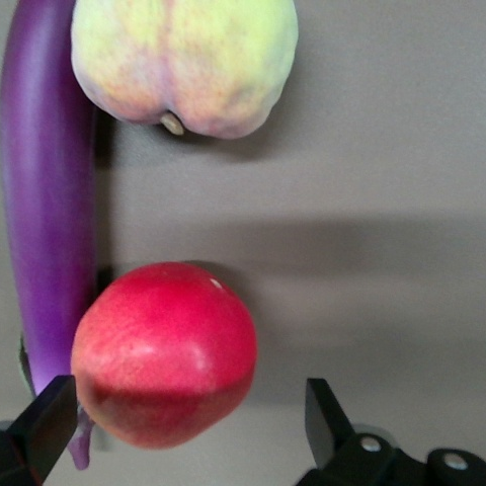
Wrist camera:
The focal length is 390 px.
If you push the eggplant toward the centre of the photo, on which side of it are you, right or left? left
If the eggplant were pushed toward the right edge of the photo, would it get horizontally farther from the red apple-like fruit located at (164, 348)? no
